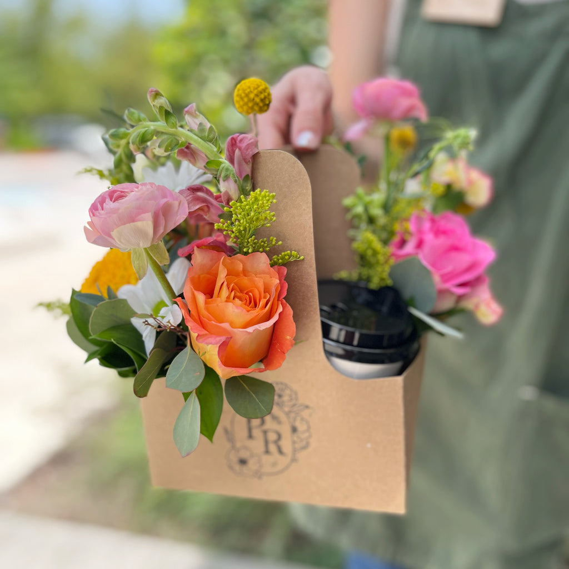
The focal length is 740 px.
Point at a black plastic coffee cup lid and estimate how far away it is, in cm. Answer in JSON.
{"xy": [363, 315], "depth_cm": 68.5}
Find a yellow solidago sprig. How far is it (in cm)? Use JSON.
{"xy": [253, 221], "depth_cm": 56.0}
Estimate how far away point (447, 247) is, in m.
0.702
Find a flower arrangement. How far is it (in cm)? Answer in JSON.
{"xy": [186, 266], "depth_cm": 60.4}
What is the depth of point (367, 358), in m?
0.649
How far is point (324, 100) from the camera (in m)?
0.730
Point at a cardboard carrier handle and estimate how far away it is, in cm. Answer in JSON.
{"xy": [309, 227], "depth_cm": 58.8}
